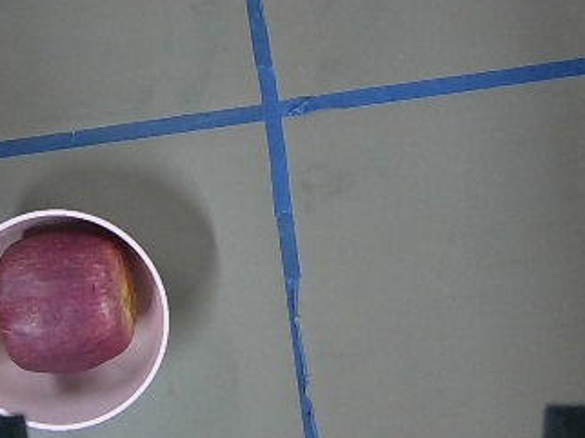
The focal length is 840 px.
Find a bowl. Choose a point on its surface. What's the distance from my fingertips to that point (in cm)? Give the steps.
Where the fingertips would meet: at (281, 430), depth ~ 16.0 cm
Bowl: at (75, 400), depth ~ 48.7 cm
Forward = object depth - fingertip depth = 48.7 - 16.0 = 32.7 cm
Right of the fingertips ~ -9.4 cm
Down from the fingertips ~ 10.1 cm
Distance = sqrt(forward**2 + right**2 + down**2) = sqrt(32.7**2 + (-9.4)**2 + 10.1**2) = 35.5 cm
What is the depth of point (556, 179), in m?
0.51
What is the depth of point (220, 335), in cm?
51.6
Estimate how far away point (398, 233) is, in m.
0.51
